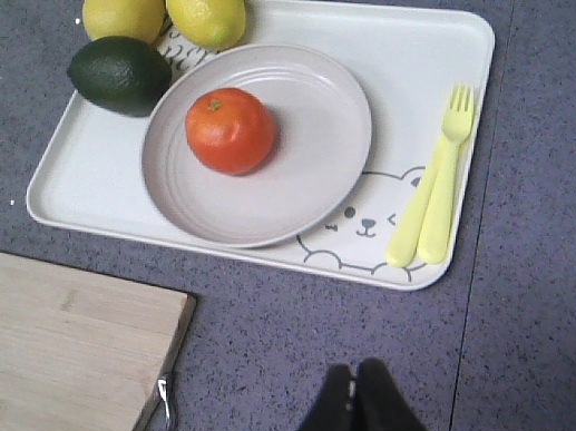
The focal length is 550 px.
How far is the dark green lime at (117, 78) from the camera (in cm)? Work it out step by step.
Actual size ≈ 6.7 cm
Endpoints: (103, 108), (137, 39)
Size in the image = √((137 − 103)² + (108 − 39)²) = 77 px
Depth = focal length × actual size ÷ size in the image = 550 × 6.7 ÷ 77 = 47.9 cm
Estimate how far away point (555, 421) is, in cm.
37.1
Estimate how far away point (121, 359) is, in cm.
41.4
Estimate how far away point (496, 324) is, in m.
0.400
